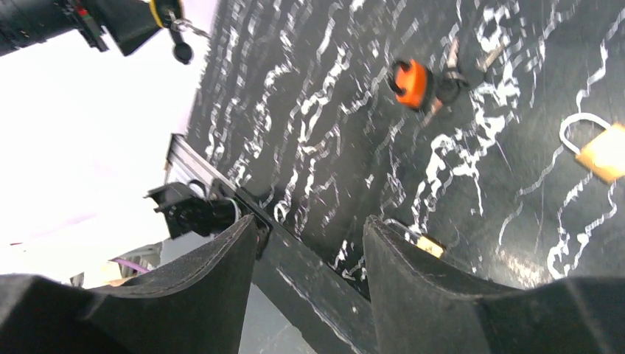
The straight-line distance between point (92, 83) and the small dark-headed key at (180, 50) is 0.388 m.
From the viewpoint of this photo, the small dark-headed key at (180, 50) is 0.365 m away.
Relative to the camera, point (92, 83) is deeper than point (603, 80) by 0.366 m.
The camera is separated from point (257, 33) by 0.577 m.
